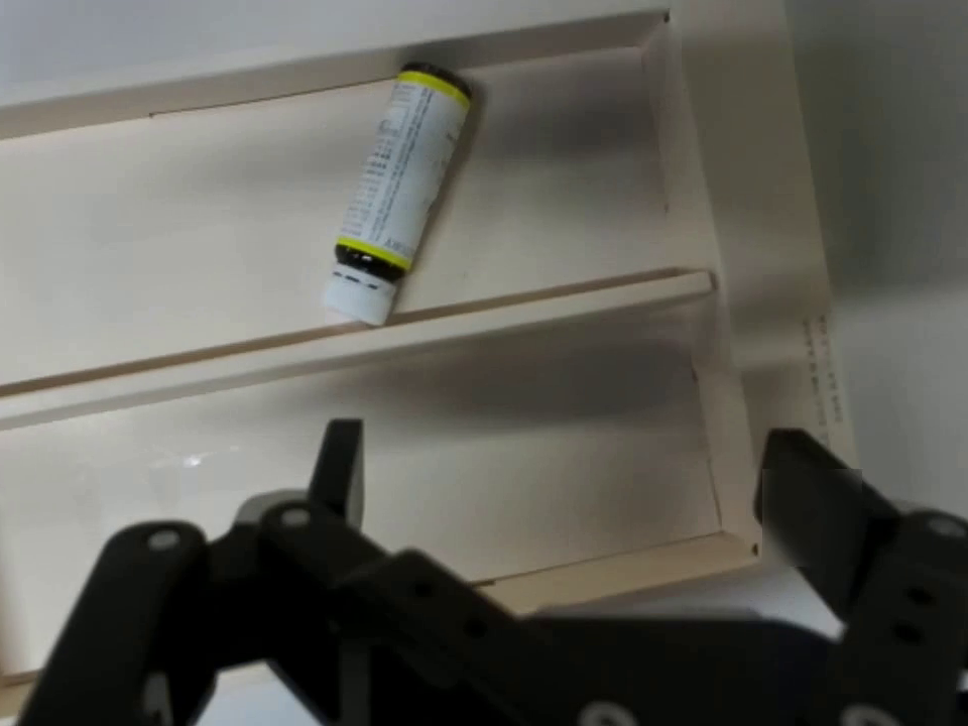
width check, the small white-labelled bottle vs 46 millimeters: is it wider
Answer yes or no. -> No
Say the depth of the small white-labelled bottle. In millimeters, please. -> 234
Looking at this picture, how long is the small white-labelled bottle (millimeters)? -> 85
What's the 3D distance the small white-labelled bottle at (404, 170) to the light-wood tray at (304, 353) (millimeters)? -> 66
